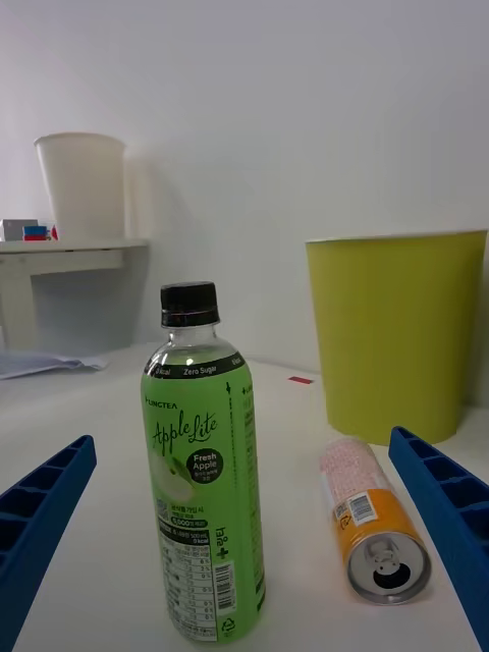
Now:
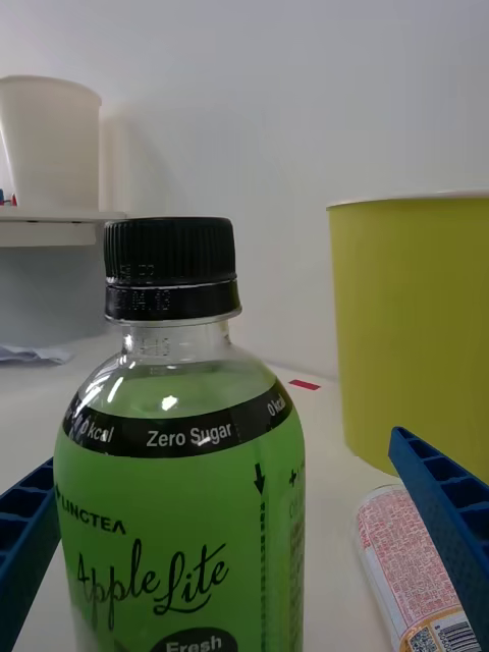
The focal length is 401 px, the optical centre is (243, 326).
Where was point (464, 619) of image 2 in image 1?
[364, 494]
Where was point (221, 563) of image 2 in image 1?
[214, 421]
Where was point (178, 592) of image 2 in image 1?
[198, 432]
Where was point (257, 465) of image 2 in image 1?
[227, 382]
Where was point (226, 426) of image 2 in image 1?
[214, 367]
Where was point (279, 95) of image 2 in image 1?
[271, 143]
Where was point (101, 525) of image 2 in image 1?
[167, 406]
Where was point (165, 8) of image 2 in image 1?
[176, 73]
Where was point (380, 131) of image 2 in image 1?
[350, 173]
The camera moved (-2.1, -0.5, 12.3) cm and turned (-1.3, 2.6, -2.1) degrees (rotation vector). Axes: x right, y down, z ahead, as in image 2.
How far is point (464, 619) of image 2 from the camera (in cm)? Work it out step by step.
In image 1: (364, 494)
Lens distortion: small
Without the rotation = (364, 494) rotated by (1.3, -2.6, 2.1) degrees = (337, 485)
Disparity in y = 485 − 619 = -134 px
Pixels from centre = 485 − 326 = 159 px
Depth = (focal length × move down − pixels from centre × move ahead) / disparity = (401 × (-0.5) − 159 × 12.3) / (-134) = (-200.5 − 1955.7) / (-134) = -2156.2 / (-134) = 16.1 cm
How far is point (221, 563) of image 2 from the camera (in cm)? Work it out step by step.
In image 1: (214, 421)
Lens distortion: small
Without the rotation = (214, 421) rotated by (1.3, -2.6, 2.1) degrees = (193, 410)
Disparity in y = 410 − 563 = -153 px
Pixels from centre = 410 − 326 = 84 px
Depth = (focal length × move down − pixels from centre × move ahead) / disparity = (401 × (-0.5) − 84 × 12.3) / (-153) = (-200.5 − 1033.2) / (-153) = -1233.7 / (-153) = 8.1 cm
